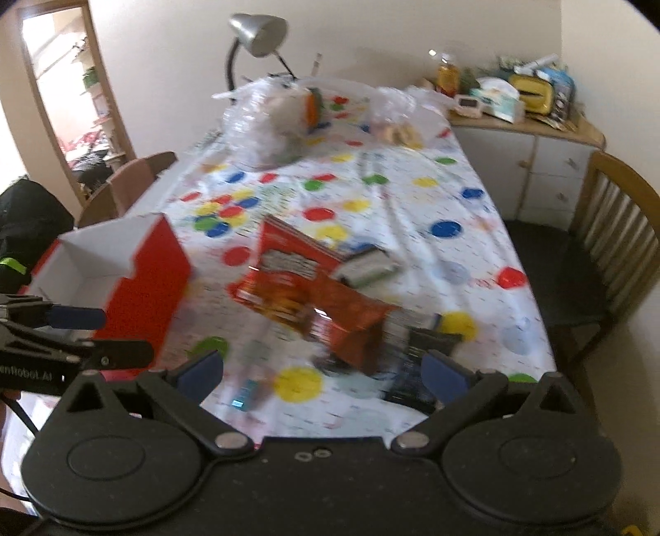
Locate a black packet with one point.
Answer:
[429,346]

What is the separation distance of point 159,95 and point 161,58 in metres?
0.164

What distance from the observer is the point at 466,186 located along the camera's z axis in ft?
1.665

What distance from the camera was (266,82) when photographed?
55.9 centimetres

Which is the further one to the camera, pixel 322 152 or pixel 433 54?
pixel 433 54

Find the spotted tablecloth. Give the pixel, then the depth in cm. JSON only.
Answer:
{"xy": [413, 198], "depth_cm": 50.0}

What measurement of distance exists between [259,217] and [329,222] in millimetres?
130

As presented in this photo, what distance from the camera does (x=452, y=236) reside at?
42.1 cm

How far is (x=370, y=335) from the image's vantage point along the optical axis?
0.869 feet

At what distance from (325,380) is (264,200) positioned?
377 mm

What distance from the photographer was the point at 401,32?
0.756 metres

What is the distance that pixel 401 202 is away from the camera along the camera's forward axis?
1.621 ft

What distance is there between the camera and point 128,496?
0.114 feet

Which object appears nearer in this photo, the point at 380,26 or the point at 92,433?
the point at 92,433

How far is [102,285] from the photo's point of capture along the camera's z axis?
0.453 meters

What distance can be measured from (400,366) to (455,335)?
60 millimetres

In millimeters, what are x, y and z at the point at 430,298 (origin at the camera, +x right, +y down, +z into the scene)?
(126, 21, 349)

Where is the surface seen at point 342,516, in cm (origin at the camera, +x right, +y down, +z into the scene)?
(0.3, 3.8, 3.9)

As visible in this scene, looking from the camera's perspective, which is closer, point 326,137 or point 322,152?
point 322,152
